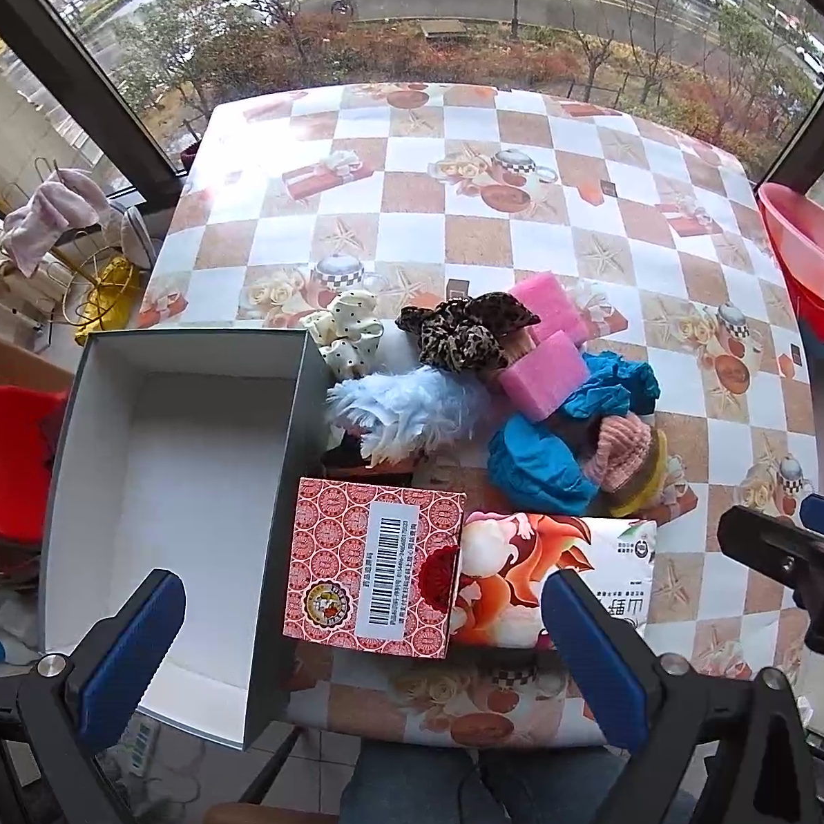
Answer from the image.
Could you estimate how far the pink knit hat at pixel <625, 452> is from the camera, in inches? Somewhere near 11 in.
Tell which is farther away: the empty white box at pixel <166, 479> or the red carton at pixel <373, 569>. The more distant is the empty white box.
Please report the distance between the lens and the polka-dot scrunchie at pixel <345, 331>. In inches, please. The depth is 12 in.
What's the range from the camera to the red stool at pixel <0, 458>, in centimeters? The depth is 56 cm.
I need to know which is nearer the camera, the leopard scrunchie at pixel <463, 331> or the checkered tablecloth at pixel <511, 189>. Should be the leopard scrunchie.
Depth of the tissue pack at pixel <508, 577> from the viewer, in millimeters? Around 250 mm.
